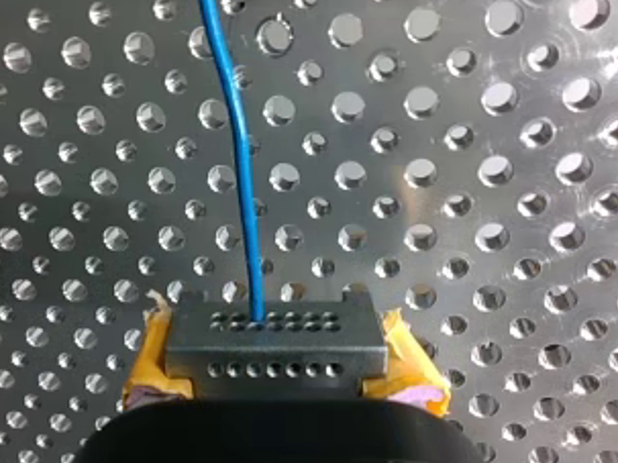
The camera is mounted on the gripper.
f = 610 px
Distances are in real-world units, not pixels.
**Measure pixel [147, 296] to pixel [574, 153], straight line.**
14.0 centimetres

**Measure pixel [576, 329] to pixel [241, 315], straight line.**
12.3 centimetres

**Measure pixel [204, 266] to pixel [364, 96], straight line.**
7.7 centimetres

**Please report the distance between the lens and pixel [576, 329].**
19.3 centimetres

**Distance of pixel [364, 96] from the lens?**
17.5 centimetres

